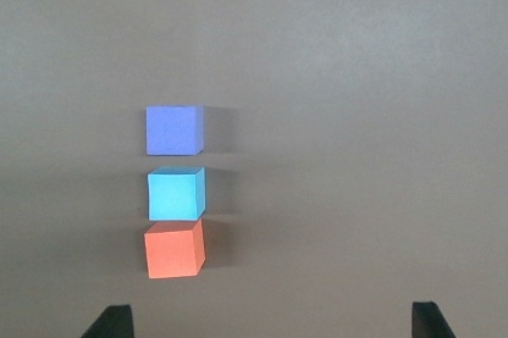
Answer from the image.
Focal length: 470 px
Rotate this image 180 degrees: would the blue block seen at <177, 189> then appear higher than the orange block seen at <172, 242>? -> no
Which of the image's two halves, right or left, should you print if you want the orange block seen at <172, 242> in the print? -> left
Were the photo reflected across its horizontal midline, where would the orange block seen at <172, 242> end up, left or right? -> left
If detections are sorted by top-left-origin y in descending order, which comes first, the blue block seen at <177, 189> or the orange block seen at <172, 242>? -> the orange block
